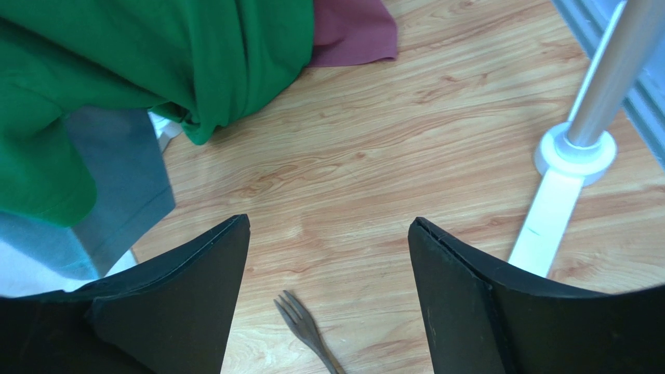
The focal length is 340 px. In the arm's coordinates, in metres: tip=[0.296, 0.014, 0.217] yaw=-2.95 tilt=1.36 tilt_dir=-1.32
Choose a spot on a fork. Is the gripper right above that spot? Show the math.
Fork: at (298, 320)
Where the gripper would land: (393, 295)
Offset right in the picture ≈ -0.096 m
Offset up in the picture ≈ -0.020 m
Picture right, in the arm's axes = (cos(yaw), sin(yaw)) = (cos(-2.95), sin(-2.95)) = (-0.982, -0.190)
Picture up, in the arm's axes = (-sin(yaw), cos(yaw)) = (0.190, -0.982)
Move = offset right × picture right + offset up × picture up = -0.096 × (-0.982, -0.190) + (-0.020) × (0.190, -0.982) = (0.090, 0.038) m
Target = tip + move = (0.296, 0.014) + (0.090, 0.038) = (0.386, 0.052) m
Distance to move = √(0.090² + 0.038²) = 0.098 m
Lined up (within 0.02 m)? 0.098 ≥ 0.02, so no
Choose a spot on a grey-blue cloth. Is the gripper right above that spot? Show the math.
Grey-blue cloth: at (79, 250)
Where the gripper would land: (393, 295)
Offset right in the picture ≈ -0.246 m
Offset up in the picture ≈ 0.028 m
Picture right, in the arm's axes = (cos(yaw), sin(yaw)) = (cos(-2.95), sin(-2.95)) = (-0.982, -0.190)
Picture up, in the arm's axes = (-sin(yaw), cos(yaw)) = (0.190, -0.982)
Move = offset right × picture right + offset up × picture up = -0.246 × (-0.982, -0.190) + 0.028 × (0.190, -0.982) = (0.247, 0.019) m
Target = tip + move = (0.296, 0.014) + (0.247, 0.019) = (0.543, 0.033) m
Distance to move = √(0.247² + 0.019²) = 0.248 m
Lined up (within 0.02 m)? 0.248 ≥ 0.02, so no
